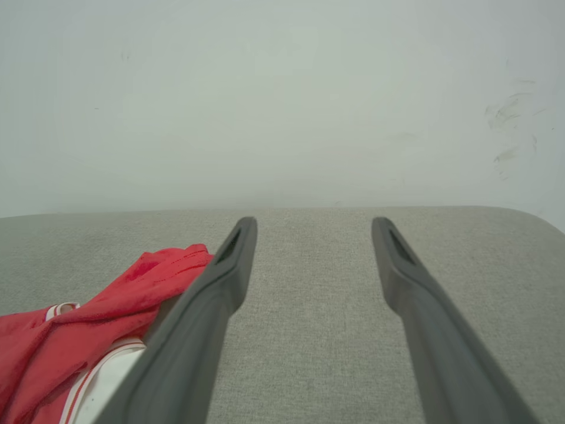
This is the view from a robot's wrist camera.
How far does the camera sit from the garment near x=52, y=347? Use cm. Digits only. 22.2
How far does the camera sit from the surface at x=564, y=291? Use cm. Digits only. 27.6
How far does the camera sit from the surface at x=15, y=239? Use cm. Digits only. 50.1
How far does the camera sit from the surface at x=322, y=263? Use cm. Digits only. 34.6
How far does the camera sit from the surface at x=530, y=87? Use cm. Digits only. 47.4
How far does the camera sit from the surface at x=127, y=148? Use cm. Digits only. 67.2
